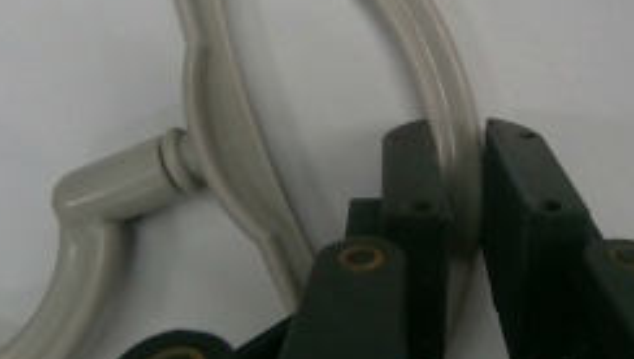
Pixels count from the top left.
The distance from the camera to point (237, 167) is 3.9 inches.
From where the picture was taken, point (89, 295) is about 4.2 inches away.
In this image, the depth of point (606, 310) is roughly 2.3 inches.
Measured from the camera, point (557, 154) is 3.7 inches away.
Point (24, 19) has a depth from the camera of 4.5 inches.
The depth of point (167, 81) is 4.2 inches.
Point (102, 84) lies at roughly 4.3 inches from the camera.
